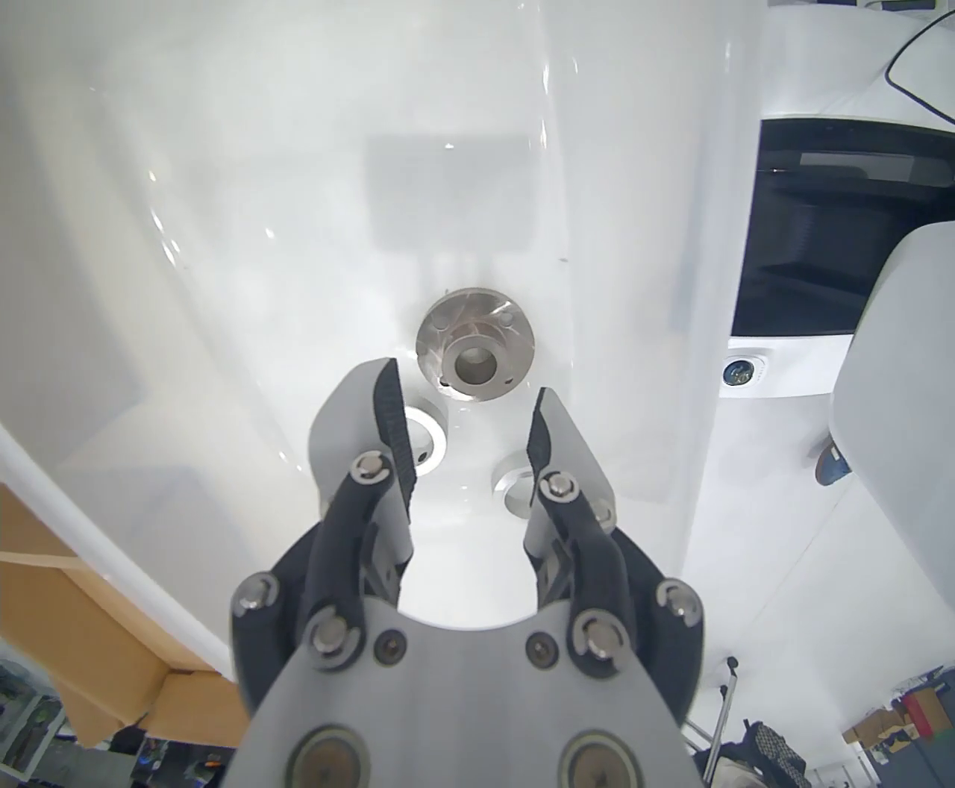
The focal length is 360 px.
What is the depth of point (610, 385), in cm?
18.9
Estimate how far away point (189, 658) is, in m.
0.36
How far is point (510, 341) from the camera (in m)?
0.16
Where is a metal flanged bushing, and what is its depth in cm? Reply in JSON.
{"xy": [475, 337], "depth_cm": 15.3}
